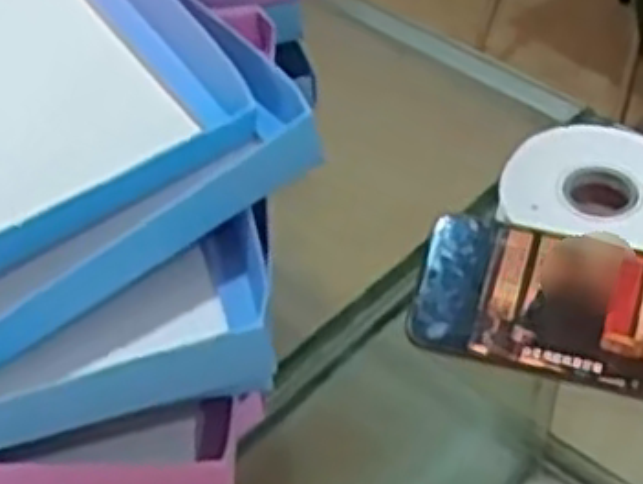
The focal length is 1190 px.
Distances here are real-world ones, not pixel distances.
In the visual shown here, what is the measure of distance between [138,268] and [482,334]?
21.6cm

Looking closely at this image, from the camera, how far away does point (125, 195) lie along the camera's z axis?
46.7 cm

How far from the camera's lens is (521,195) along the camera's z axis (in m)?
0.654

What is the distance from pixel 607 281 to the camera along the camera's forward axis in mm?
608

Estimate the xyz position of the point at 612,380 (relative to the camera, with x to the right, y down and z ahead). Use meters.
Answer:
(0.144, 0.068, 0.585)

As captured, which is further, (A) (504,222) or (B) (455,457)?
(B) (455,457)

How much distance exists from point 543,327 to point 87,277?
10.14 inches

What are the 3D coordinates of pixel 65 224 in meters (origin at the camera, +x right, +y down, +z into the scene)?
(-0.098, -0.007, 0.458)

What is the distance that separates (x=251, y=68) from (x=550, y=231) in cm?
21.7

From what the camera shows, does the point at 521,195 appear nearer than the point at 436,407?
Yes

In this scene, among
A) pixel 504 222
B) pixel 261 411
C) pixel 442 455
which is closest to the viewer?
pixel 261 411

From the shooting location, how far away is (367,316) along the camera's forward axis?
64.2 centimetres

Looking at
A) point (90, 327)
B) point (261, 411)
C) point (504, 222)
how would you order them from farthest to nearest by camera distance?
point (504, 222)
point (261, 411)
point (90, 327)

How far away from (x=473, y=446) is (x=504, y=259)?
0.301 meters

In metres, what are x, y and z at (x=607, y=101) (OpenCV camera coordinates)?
(0.579, -0.284, 2.422)

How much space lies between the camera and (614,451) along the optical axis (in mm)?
1598

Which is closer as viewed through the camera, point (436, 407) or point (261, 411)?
point (261, 411)

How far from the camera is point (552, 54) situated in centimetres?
251.7

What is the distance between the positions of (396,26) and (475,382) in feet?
0.891

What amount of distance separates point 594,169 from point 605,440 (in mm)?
1007

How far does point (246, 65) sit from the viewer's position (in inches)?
19.01

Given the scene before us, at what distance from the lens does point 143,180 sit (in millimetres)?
469

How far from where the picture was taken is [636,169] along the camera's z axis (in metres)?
0.668
